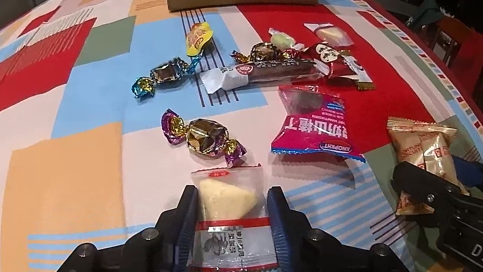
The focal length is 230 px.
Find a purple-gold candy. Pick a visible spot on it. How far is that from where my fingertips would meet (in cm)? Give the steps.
Where the fingertips would meet: pixel (232, 194), depth ≈ 13.1 cm
Purple-gold candy: pixel (205, 136), depth ≈ 13.2 cm
Forward = object depth - fingertip depth = 13.2 - 13.1 = 0.1 cm
Right of the fingertips ≈ -1.6 cm
Down from the fingertips ≈ -3.4 cm
Distance = √(forward² + right² + down²) = √(0.1² + (-1.6)² + (-3.4)²) = 3.8 cm
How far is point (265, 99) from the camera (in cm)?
17.4
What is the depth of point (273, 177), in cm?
13.6
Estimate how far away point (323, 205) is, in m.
0.125
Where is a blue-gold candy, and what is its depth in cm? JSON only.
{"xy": [173, 70], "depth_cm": 16.8}
